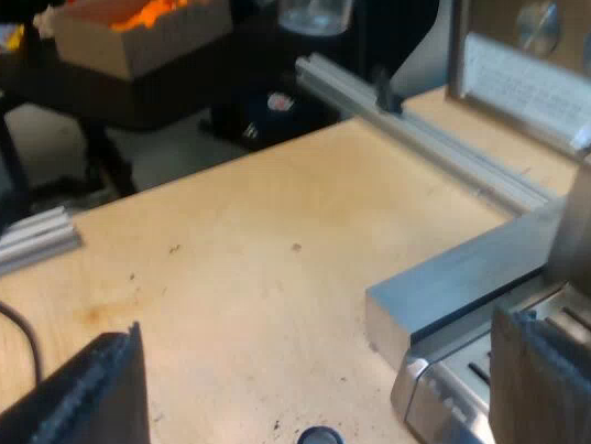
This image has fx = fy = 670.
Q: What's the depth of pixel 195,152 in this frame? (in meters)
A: 1.970 metres
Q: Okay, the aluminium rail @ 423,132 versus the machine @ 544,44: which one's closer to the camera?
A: the machine
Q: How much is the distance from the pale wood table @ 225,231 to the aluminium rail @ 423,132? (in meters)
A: 0.224 metres
